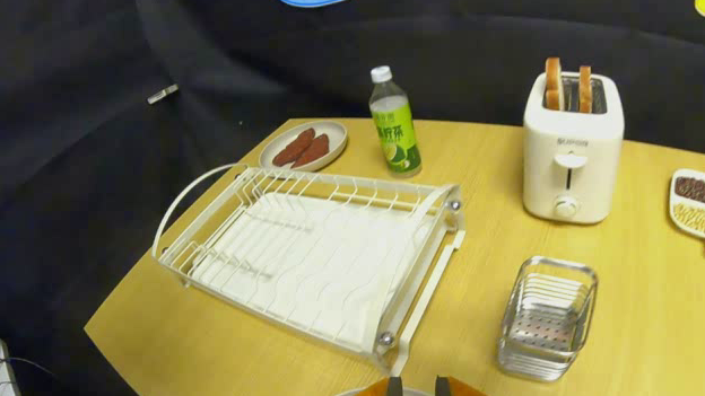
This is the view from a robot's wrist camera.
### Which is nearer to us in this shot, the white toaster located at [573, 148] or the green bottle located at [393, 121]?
The white toaster

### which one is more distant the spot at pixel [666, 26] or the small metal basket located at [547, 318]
The spot at pixel [666, 26]

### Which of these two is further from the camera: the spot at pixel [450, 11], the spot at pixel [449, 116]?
The spot at pixel [449, 116]

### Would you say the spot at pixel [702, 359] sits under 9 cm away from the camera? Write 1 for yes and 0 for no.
0

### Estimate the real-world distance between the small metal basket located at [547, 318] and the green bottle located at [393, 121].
37.7 cm

